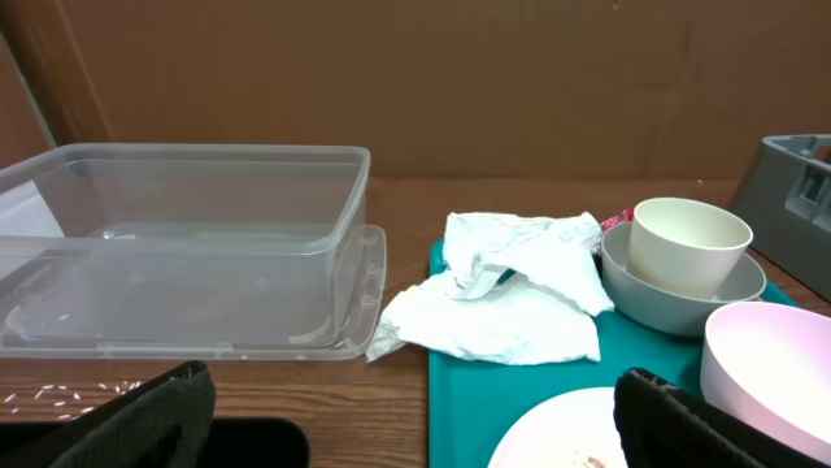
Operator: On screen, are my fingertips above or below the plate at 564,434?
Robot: above
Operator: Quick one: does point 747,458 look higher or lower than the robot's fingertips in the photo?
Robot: lower
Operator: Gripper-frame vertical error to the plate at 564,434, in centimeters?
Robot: down 13.9
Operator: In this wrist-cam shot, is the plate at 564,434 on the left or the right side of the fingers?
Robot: right
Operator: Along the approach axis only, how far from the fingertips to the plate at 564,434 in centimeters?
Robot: 9.7
